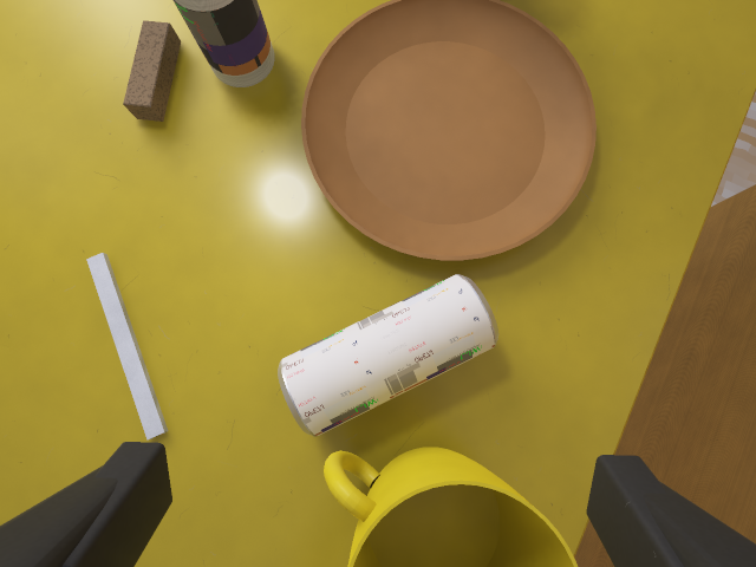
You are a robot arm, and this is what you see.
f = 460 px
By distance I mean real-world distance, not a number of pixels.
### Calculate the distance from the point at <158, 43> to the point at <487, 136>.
25.7 centimeters

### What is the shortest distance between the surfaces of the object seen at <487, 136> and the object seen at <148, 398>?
16.2 centimeters

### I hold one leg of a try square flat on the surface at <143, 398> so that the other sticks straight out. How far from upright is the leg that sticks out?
0°

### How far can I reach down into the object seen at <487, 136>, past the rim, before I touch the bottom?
1.6 centimeters

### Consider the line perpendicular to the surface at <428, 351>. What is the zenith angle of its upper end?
23°

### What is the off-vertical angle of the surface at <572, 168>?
57°

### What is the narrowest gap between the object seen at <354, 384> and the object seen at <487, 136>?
1.1 centimeters

